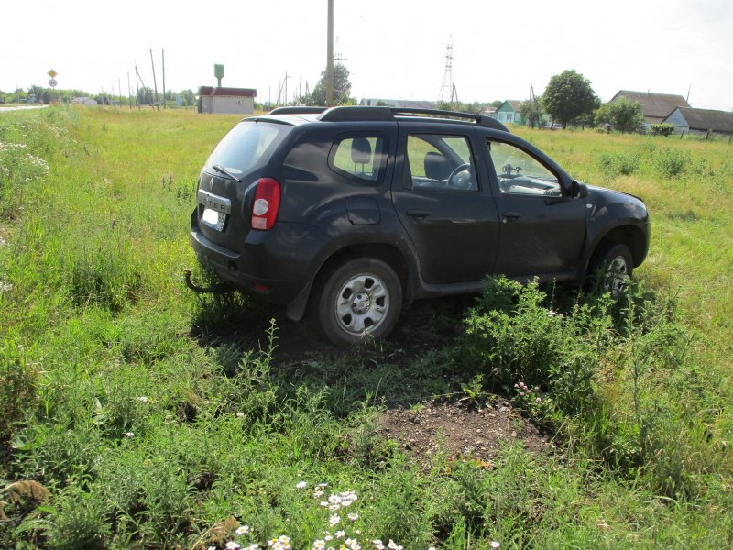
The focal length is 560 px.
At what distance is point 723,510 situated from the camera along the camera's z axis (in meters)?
2.89

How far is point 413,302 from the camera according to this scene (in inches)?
204

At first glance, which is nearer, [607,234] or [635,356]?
[635,356]

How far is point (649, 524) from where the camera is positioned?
2.78 meters

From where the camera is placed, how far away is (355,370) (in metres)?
4.28

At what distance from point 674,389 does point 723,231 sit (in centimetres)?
819

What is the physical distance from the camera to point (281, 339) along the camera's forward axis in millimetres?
4758

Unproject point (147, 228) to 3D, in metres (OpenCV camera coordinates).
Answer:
(-2.80, -0.59, 7.18)

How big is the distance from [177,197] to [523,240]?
634 centimetres

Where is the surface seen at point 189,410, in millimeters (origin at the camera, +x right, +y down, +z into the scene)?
(-1148, 875, 3633)

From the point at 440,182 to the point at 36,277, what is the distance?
3743 mm

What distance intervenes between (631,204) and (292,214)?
3853 mm

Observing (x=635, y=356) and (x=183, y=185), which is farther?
(x=183, y=185)

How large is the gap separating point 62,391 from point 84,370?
460 millimetres

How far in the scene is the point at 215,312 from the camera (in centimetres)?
500

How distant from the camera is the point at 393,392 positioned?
4.00m

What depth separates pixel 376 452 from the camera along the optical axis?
3250 millimetres

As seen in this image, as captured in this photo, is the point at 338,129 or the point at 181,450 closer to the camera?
the point at 181,450

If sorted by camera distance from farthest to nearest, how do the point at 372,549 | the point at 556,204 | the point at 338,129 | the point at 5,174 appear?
the point at 5,174, the point at 556,204, the point at 338,129, the point at 372,549

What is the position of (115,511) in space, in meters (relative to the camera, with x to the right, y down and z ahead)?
(-1.14, 1.07, 2.55)

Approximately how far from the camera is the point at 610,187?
42.6 feet

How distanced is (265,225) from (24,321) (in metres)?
2.02

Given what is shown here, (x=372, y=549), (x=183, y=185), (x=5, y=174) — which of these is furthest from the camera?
(x=183, y=185)
